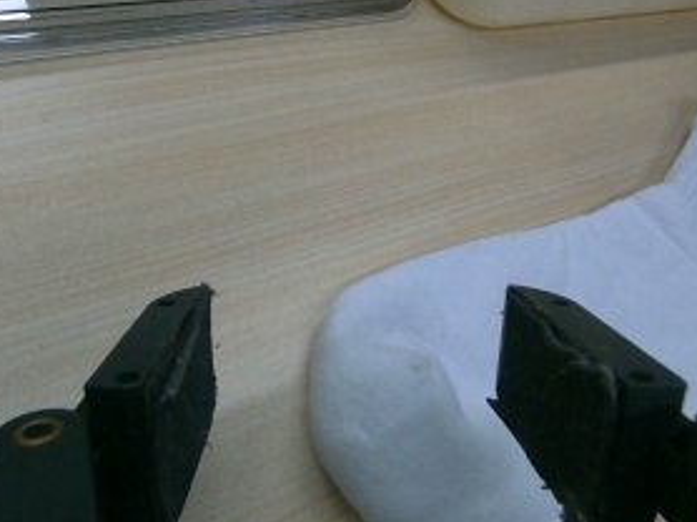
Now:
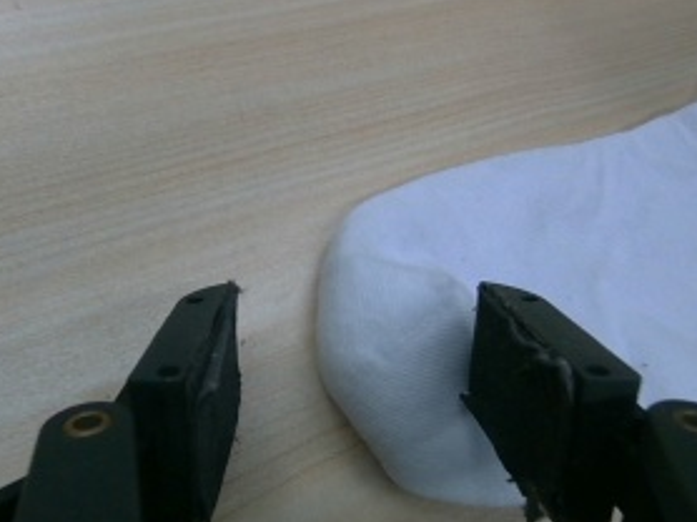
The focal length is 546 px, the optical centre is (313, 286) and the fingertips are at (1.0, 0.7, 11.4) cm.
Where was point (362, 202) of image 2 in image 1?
[349, 285]
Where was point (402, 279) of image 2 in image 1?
[384, 361]
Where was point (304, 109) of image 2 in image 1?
[296, 201]
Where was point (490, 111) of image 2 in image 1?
[464, 199]
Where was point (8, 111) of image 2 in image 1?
[35, 211]
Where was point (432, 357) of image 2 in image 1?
[415, 427]
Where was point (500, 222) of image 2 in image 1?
[475, 300]
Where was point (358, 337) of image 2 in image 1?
[345, 414]
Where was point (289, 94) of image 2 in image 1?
[283, 188]
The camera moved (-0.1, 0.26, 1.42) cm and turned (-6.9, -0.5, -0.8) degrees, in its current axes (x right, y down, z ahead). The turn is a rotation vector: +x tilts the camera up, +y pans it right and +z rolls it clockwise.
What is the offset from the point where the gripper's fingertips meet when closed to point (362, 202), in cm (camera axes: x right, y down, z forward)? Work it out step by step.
Same point in image 1: (349, 285)
Lens distortion: small
Without the rotation = (349, 285) rotated by (6.9, 0.5, 0.8) degrees = (355, 219)
Shift in y = 219 - 202 = 17 px
Pixels from centre = 219 - 286 = -67 px
Depth = (focal length * move down - pixels from centre * move ahead) / shift = (546 * 0.26 - (-67) * 1.42) / 17 = (141.96 - (-95.14)) / 17 = 237.1 / 17 = 13.9 cm
Right of the camera = (x - centre x) * depth / focal length = (362 - 313) * 13.9 / 546 = 1.2 cm
Down from the camera = (y - centre y) * depth / focal length = (202 - 286) * 13.9 / 546 = -2.1 cm
Offset = (right, down, depth) - fingertips = (1.2, -2.1, 13.9) - (1.0, 0.7, 11.4) = (0.2, -2.8, 2.5) cm
Between the fingers? no
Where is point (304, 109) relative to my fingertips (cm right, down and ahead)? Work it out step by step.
Same point in image 1: (296, 201)
Lens distortion: small
Without the rotation = (296, 201) rotated by (6.9, 0.5, 0.8) degrees = (302, 132)
Shift in y = 132 - 109 = 23 px
Pixels from centre = 132 - 286 = -154 px
Depth = (focal length * move down - pixels from centre * move ahead) / shift = (546 * 0.26 - (-154) * 1.42) / 23 = (141.96 - (-218.68)) / 23 = 360.64 / 23 = 15.7 cm
Right of the camera = (x - centre x) * depth / focal length = (304 - 313) * 15.7 / 546 = -0.3 cm
Down from the camera = (y - centre y) * depth / focal length = (109 - 286) * 15.7 / 546 = -5.1 cm
Offset = (right, down, depth) - fingertips = (-0.3, -5.1, 15.7) - (1.0, 0.7, 11.4) = (-1.3, -5.8, 4.3) cm
Between the fingers? no
